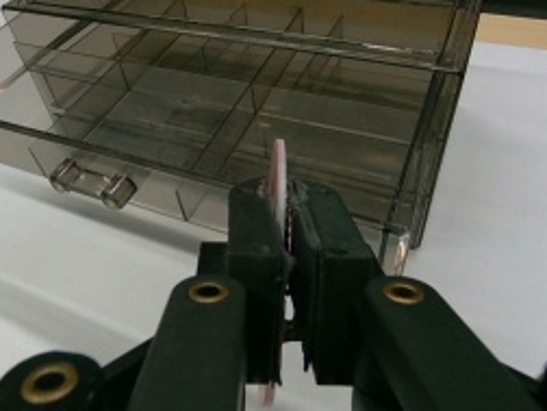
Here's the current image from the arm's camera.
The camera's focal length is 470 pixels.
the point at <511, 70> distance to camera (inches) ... 13.6
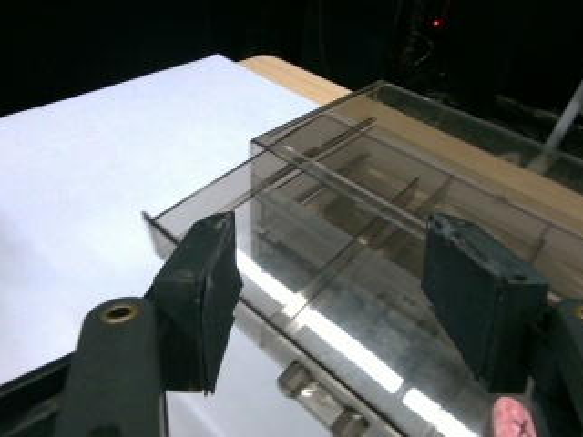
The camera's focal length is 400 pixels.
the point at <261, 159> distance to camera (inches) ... 8.8
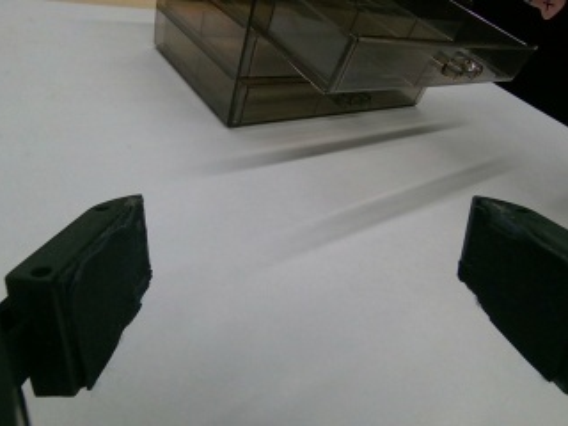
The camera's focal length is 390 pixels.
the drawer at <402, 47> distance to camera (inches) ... 8.1
